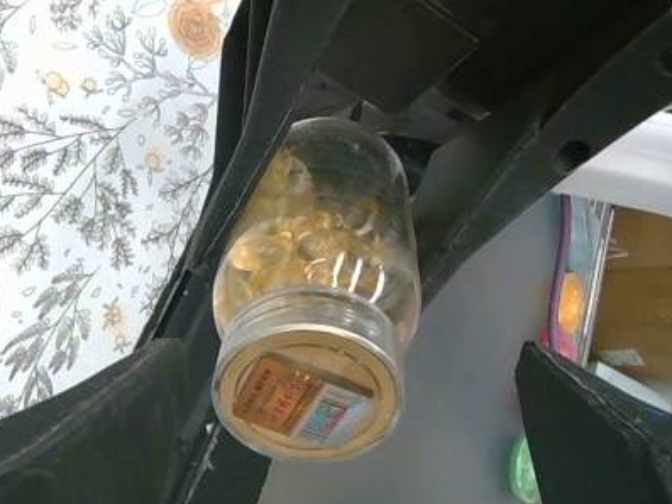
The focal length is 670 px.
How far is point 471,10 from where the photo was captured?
0.561ft

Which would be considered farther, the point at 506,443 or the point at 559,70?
the point at 506,443

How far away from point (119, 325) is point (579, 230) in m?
0.643

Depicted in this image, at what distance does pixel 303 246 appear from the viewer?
0.471ft

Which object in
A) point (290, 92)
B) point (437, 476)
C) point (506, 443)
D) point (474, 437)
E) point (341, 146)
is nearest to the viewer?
point (290, 92)

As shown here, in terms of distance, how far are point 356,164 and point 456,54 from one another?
0.043 metres

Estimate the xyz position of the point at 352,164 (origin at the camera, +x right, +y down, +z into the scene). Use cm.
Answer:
(0.5, -2.3, 17.7)

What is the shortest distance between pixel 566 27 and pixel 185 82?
306mm

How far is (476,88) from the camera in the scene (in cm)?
19.7

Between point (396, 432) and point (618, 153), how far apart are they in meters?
0.296

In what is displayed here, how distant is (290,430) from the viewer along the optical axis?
13.8 centimetres

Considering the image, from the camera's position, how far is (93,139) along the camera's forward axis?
1.241 ft

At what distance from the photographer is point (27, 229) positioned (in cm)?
34.7

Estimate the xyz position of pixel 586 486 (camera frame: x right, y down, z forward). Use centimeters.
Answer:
(3.9, 3.6, 10.0)

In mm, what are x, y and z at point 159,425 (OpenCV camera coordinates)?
(-34, 34, 128)

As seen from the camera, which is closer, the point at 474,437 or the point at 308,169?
the point at 308,169

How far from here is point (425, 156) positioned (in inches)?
15.22

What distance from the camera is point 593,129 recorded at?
0.162 metres

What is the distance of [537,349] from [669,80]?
0.071 metres

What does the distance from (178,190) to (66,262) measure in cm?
8.5

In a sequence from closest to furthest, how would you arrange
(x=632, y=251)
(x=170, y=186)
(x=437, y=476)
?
(x=170, y=186) → (x=437, y=476) → (x=632, y=251)

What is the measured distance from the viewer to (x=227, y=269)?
0.500 ft

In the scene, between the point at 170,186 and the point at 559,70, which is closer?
the point at 559,70
